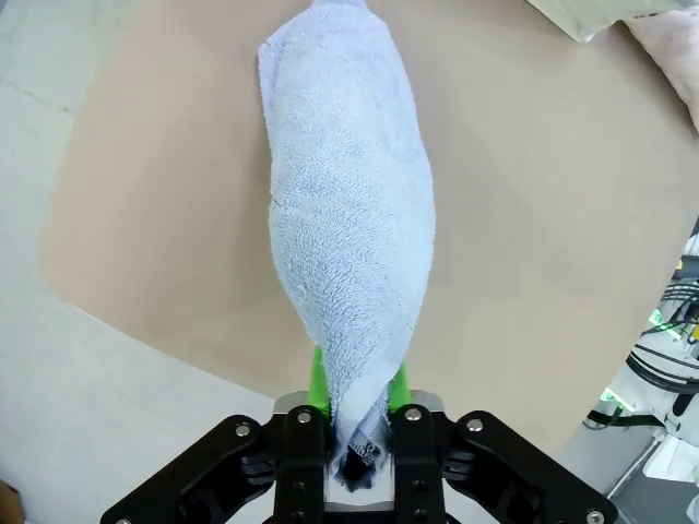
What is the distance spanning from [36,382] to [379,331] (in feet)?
3.419

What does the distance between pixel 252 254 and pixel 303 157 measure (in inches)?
5.18

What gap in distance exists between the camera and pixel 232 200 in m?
0.266

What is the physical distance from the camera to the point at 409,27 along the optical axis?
0.808ft

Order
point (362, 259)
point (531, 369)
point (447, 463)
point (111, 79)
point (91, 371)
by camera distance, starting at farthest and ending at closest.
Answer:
point (91, 371)
point (531, 369)
point (111, 79)
point (362, 259)
point (447, 463)

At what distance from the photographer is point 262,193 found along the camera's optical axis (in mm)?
269

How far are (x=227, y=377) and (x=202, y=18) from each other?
27.5cm

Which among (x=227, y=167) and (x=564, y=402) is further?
(x=564, y=402)

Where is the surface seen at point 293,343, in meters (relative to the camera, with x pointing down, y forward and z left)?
(0.061, 0.306, 0.042)

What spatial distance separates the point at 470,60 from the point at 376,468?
27.4 cm

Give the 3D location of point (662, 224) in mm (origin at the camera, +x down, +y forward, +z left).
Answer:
(-46, 335, -347)

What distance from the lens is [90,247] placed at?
0.259 meters

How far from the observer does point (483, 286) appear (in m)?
0.318

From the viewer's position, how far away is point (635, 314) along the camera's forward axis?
36.5cm

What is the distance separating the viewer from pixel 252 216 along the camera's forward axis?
27.2 cm

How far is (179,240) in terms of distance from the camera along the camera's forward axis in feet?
0.881

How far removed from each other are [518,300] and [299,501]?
29.7cm

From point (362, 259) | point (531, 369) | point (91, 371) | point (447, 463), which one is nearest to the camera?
point (447, 463)

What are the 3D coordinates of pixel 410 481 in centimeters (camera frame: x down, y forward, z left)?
(5.5, 8.9, -1.6)

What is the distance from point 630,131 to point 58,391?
1187mm

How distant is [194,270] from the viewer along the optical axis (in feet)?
0.908

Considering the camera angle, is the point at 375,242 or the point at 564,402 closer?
the point at 375,242

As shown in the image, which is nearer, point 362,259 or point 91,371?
point 362,259
